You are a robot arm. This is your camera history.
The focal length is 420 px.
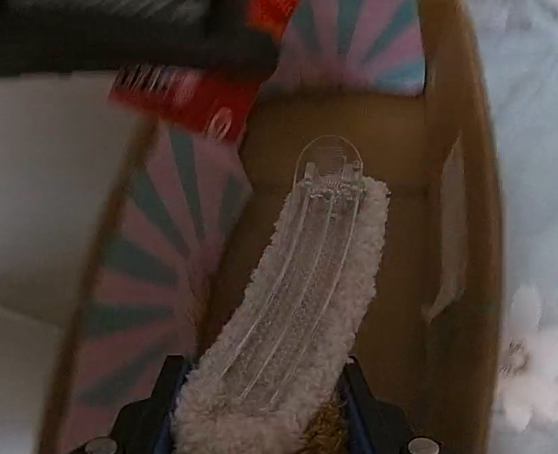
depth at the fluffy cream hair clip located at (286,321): 4.2 in
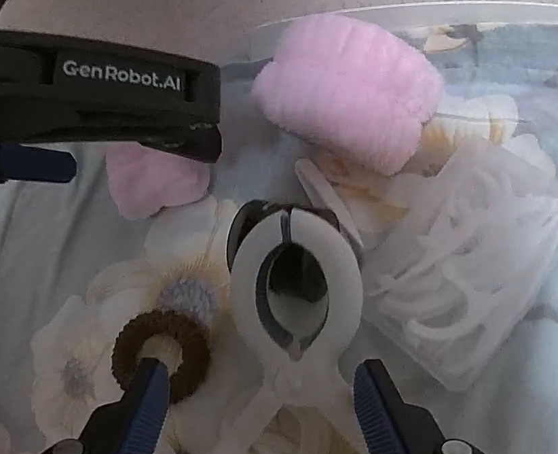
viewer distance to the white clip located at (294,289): 5.3 in
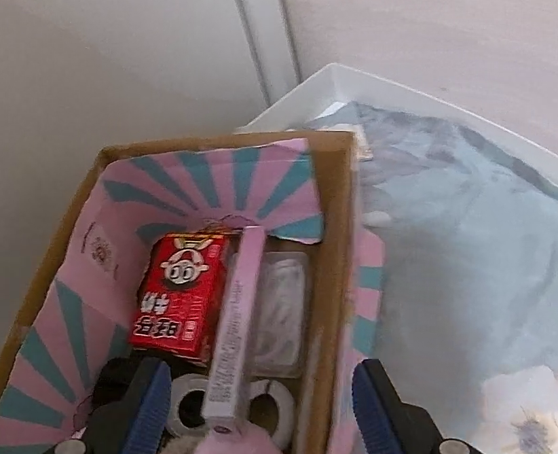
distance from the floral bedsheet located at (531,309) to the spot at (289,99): 10.1 in
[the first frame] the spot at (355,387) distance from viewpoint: 3.7 in
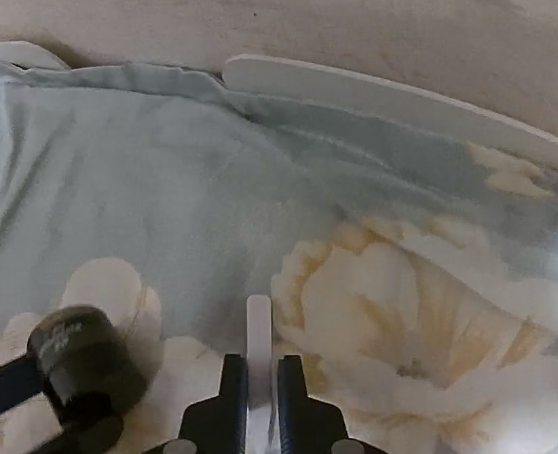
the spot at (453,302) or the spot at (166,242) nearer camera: The spot at (453,302)
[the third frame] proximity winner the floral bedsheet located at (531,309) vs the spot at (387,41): The floral bedsheet located at (531,309)
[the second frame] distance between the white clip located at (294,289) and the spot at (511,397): 3.2 in
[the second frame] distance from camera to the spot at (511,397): 4.3 in
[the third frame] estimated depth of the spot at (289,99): 14.0 in
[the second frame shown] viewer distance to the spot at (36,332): 8.3 in
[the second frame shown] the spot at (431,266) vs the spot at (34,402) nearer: The spot at (431,266)
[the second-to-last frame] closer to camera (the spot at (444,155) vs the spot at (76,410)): The spot at (76,410)
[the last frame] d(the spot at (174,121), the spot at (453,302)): 4.0 in
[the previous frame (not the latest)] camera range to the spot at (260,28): 13.7 in
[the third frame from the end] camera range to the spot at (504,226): 5.2 in
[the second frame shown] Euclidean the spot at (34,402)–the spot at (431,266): 8.4 in
